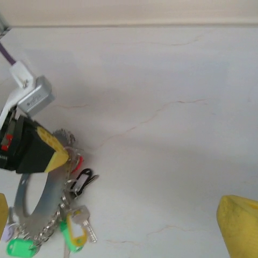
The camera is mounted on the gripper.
As the gripper's camera sees it, which way, up or down, to aim at the keys at (x=76, y=228)? -> In the camera picture, the jaws need to travel toward the keys at (x=76, y=228) by going down.
How far forward must the end effector still travel before its fingertips draw even with the keys at (x=76, y=228)? -> To be level with the keys at (x=76, y=228), the gripper must still advance 129 mm.
Would you need to slide right to line up with the keys at (x=76, y=228)? (Y/N) -> N
